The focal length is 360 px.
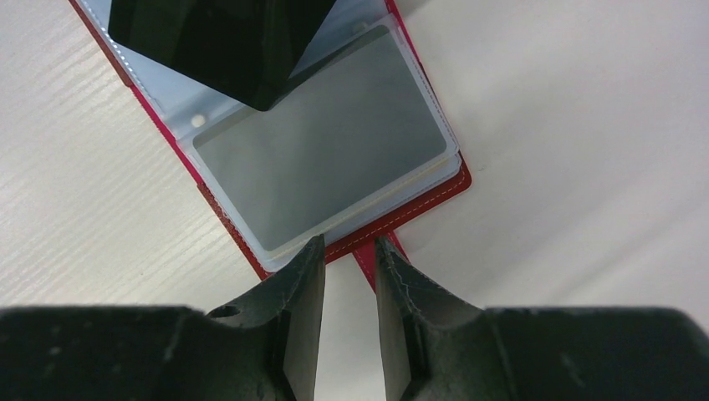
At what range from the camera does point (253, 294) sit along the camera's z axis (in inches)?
3.40

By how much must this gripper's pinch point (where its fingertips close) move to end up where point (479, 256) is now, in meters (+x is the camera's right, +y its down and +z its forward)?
(0.062, 0.009, 0.022)

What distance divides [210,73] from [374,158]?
2.57 inches

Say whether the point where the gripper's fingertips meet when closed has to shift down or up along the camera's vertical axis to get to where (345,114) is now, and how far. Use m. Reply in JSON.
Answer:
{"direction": "up", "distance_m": 0.050}

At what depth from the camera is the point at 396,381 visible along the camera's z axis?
7.9cm

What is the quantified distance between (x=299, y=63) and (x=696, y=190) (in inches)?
7.67

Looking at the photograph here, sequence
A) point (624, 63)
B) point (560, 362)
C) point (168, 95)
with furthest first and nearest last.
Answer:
1. point (624, 63)
2. point (168, 95)
3. point (560, 362)

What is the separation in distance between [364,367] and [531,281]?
93 mm

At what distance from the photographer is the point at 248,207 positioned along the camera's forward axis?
0.143 meters

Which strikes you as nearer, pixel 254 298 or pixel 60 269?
pixel 254 298

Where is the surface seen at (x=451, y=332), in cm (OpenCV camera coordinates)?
(1.2, 1.6, 4.3)

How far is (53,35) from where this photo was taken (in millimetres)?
131

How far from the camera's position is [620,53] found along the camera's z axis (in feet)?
0.499

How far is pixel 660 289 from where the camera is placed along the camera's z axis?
0.186 metres

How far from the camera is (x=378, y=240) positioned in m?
0.139

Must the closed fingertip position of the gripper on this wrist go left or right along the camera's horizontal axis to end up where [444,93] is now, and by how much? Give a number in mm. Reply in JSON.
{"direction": "right", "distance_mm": 40}

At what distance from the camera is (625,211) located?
0.172 metres

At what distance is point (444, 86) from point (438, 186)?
42mm

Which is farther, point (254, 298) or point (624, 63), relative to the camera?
point (624, 63)

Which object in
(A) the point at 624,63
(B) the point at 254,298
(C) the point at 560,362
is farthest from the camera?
(A) the point at 624,63

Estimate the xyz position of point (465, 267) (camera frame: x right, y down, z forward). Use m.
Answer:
(0.054, 0.031, 0.172)

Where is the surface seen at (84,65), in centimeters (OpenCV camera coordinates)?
(-10.1, -5.1, 13.5)

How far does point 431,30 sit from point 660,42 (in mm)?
100

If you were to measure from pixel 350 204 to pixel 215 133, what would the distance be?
0.191ft

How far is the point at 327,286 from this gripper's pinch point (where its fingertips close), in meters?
0.030

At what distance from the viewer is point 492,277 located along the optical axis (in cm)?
17.5

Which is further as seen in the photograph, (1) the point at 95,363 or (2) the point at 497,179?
(2) the point at 497,179
